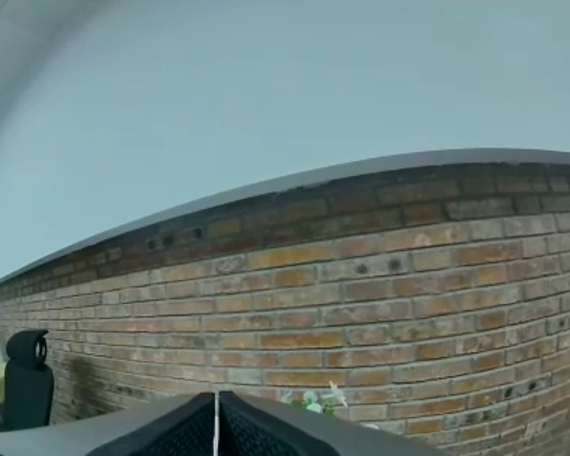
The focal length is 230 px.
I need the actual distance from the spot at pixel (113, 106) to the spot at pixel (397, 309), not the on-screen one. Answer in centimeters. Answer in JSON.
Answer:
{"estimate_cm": 110.1}
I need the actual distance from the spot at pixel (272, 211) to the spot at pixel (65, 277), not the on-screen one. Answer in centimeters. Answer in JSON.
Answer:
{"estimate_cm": 106.5}
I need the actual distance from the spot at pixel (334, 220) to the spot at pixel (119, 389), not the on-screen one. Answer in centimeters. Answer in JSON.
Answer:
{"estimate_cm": 107.9}
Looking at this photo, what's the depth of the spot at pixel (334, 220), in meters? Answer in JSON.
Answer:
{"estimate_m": 0.636}
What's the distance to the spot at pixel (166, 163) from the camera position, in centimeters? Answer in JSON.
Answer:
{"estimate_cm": 57.4}
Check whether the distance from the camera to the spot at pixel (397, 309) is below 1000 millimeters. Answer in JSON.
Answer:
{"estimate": true}
